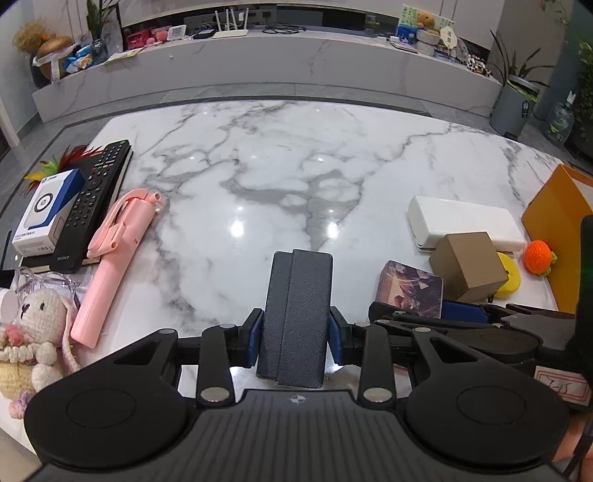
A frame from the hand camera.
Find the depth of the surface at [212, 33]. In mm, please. 1265 millimetres
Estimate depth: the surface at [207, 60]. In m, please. 1.321 metres
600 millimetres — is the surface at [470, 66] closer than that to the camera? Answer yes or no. no
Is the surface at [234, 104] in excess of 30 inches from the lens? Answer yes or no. no
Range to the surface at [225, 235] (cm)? 27.8 centimetres
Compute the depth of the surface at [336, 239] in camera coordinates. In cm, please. 28.1 centimetres
